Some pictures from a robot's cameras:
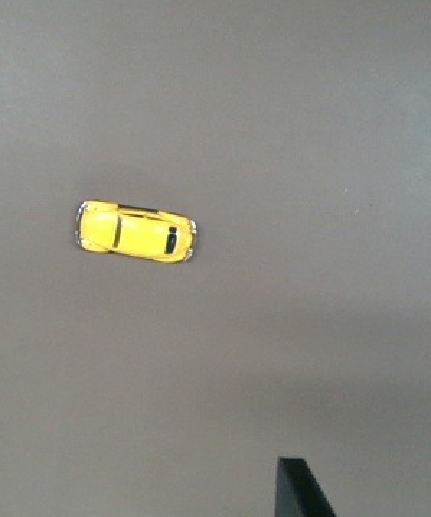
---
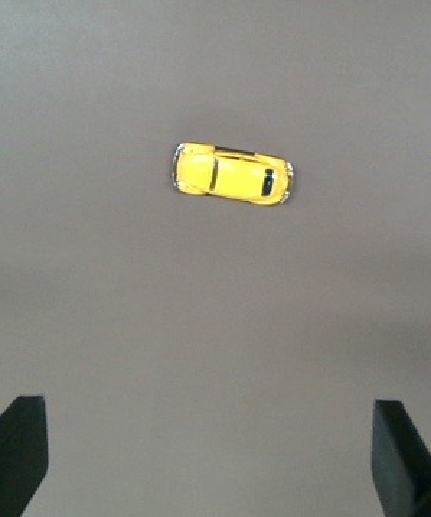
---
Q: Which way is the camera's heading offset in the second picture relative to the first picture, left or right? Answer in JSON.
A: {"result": "left"}
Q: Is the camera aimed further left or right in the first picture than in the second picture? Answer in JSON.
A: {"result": "right"}
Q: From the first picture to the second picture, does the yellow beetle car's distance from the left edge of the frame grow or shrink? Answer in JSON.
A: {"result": "grow"}
